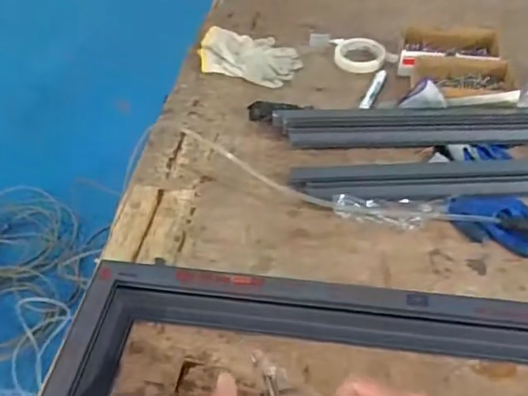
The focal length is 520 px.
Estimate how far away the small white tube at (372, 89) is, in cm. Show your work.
Opposite edges: (384, 69), (363, 109)
Physical size: about 8.7 cm
Size in pixels = sqrt((384 - 363)^2 + (109 - 69)^2) = 45 px
Distance from the camera = focal length * physical size / size in pixels = 520 * 8.7 / 45 = 100.5 cm
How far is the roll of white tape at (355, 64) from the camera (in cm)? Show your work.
Opposite edges: (333, 55), (386, 55)
Physical size: about 10.8 cm
Size in pixels = 386 - 333 = 53 px
Distance from the camera = focal length * physical size / size in pixels = 520 * 10.8 / 53 = 106.0 cm
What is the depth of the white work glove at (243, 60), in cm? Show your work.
Opposite edges: (199, 43), (302, 66)
Physical size: about 21.8 cm
Size in pixels = sqrt((302 - 199)^2 + (66 - 43)^2) = 106 px
Distance from the camera = focal length * physical size / size in pixels = 520 * 21.8 / 106 = 106.9 cm
